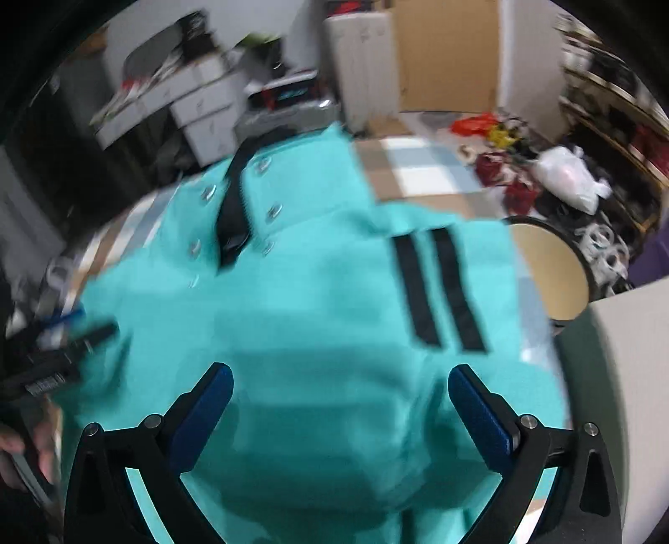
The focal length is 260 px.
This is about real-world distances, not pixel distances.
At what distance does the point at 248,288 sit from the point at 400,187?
0.631ft

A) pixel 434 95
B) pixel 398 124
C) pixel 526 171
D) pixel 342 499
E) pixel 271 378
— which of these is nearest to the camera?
pixel 342 499

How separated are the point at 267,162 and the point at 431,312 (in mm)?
198

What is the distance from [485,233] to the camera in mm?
157

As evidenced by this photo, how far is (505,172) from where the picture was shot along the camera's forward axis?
2.558 feet

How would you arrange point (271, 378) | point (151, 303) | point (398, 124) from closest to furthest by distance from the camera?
point (271, 378)
point (151, 303)
point (398, 124)

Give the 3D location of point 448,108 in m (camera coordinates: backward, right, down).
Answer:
(-1.339, 0.720, -1.233)

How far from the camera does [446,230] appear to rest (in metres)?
0.161

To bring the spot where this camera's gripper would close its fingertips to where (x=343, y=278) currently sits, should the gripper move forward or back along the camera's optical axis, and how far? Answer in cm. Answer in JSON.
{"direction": "forward", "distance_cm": 3.6}

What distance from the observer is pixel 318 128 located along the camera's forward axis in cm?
92.3

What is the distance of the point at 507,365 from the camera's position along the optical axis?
0.118 meters

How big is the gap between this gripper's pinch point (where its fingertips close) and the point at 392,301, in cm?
4.6

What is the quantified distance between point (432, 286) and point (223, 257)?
0.183m

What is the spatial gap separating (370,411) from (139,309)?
9.13 inches

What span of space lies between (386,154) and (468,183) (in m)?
0.117

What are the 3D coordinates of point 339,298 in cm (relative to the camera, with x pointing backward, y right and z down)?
(-15.9, -0.2, 0.6)

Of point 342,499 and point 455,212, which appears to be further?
point 455,212

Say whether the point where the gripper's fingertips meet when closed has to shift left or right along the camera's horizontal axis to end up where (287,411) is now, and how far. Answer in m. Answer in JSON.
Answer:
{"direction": "left", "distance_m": 0.031}

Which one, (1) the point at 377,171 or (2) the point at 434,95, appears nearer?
(1) the point at 377,171

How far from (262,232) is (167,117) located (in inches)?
71.51

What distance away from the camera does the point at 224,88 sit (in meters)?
0.868

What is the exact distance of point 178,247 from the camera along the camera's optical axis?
22.5 cm

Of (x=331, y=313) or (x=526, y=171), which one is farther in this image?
(x=526, y=171)

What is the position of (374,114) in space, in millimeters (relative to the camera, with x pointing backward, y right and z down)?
(-1031, 152, -834)

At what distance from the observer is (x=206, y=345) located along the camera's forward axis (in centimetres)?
15.7

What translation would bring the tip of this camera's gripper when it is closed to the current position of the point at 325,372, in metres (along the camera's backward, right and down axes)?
(-0.003, -0.010, 0.008)

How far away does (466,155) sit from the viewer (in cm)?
94.9
